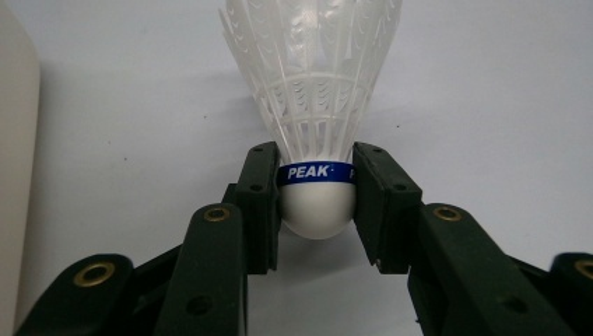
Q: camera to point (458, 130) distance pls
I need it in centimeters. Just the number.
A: 14.3
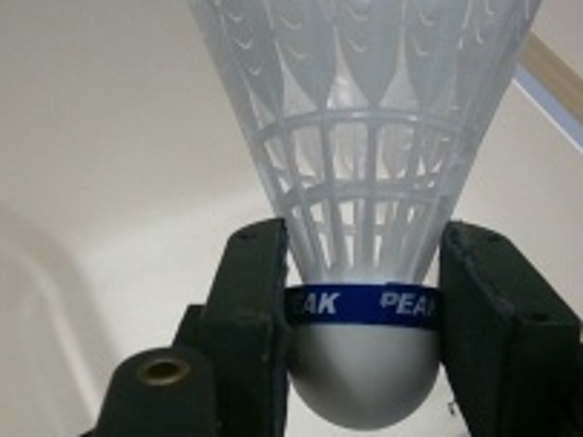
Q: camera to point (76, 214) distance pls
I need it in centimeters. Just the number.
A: 29.2
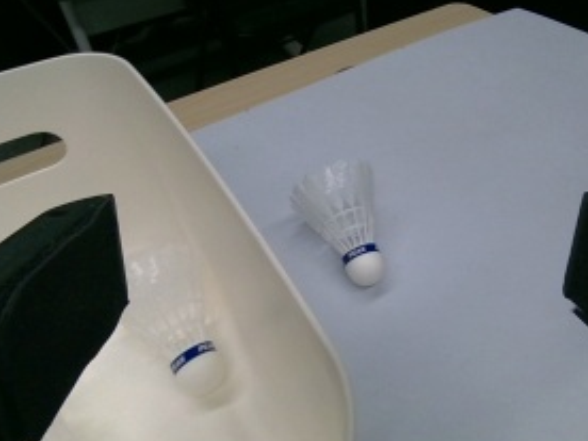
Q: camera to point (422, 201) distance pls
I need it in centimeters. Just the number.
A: 35.9
